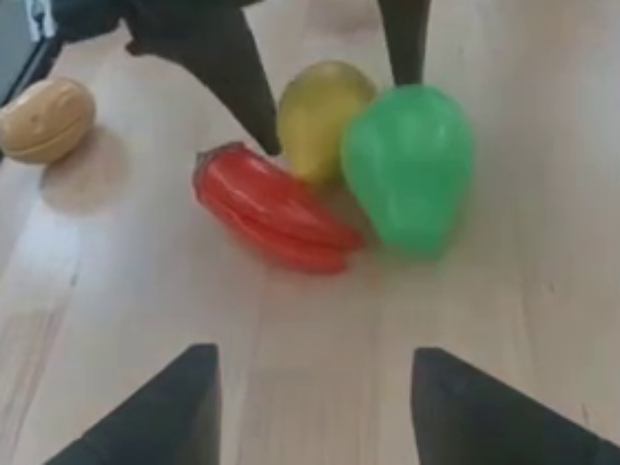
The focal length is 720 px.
<question>The red pepper at (242, 182): how long?</question>
<answer>About 7.2 centimetres</answer>
<question>If I'm looking through this camera, how far away is the red pepper at (242, 182)?</question>
<answer>About 29.1 centimetres</answer>
